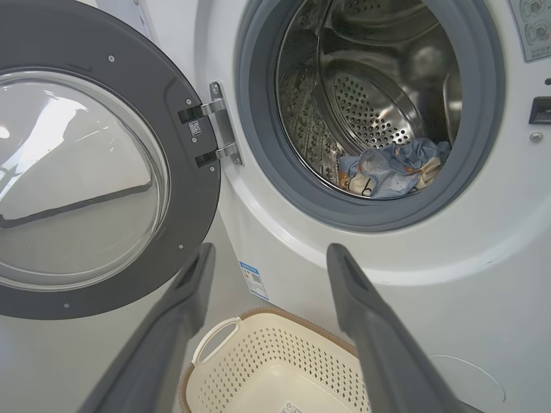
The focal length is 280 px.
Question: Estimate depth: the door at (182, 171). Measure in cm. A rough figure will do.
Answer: about 42 cm

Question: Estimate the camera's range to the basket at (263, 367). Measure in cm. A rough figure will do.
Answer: about 53 cm

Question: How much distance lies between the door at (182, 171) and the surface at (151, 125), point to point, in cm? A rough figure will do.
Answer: about 8 cm

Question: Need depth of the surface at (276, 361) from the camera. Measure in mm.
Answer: about 528 mm

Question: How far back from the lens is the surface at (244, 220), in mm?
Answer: about 537 mm

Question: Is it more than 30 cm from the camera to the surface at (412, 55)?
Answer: yes

